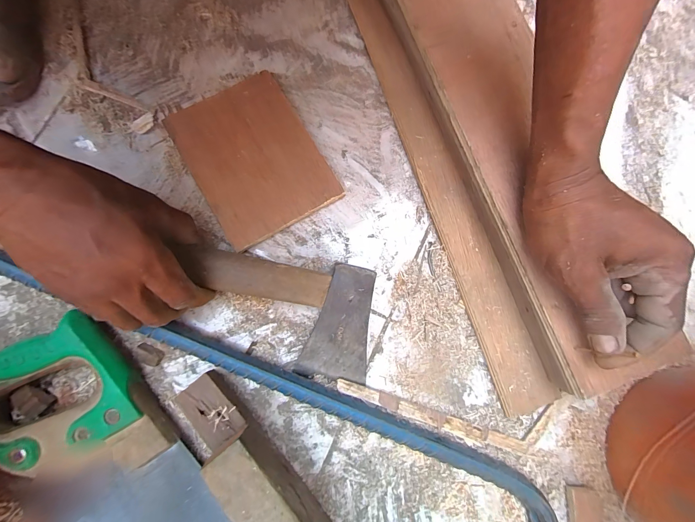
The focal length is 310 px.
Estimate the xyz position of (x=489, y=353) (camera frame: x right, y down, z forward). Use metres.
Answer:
(0.128, 0.083, 0.277)

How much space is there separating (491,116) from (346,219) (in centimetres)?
15.5

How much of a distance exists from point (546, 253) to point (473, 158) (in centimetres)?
9.8

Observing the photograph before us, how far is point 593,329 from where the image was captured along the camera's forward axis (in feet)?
0.692

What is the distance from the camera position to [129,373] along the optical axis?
0.852 feet

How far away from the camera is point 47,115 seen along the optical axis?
31.1 cm

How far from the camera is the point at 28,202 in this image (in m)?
0.176

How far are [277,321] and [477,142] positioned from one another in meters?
0.236

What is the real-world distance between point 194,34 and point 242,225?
22.7cm

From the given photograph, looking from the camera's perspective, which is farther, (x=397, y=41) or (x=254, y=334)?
(x=397, y=41)

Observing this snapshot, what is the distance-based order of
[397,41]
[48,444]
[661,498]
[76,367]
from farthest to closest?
[397,41] → [76,367] → [48,444] → [661,498]

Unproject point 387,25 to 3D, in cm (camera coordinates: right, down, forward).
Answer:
(4.3, -24.8, 32.4)

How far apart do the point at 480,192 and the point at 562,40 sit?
0.113m

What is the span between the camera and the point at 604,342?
207mm

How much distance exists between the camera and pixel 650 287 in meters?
0.187

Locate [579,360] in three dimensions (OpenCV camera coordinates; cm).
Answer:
(17.4, 7.5, 23.0)

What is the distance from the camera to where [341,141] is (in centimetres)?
32.1

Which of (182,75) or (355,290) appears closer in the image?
(355,290)

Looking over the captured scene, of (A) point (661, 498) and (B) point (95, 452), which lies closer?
(A) point (661, 498)

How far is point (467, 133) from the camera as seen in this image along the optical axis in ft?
0.852

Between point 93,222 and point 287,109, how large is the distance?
0.202 meters

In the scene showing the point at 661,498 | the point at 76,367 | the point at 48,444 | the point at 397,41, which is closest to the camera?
the point at 661,498

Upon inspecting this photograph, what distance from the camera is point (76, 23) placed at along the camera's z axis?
32.5 cm
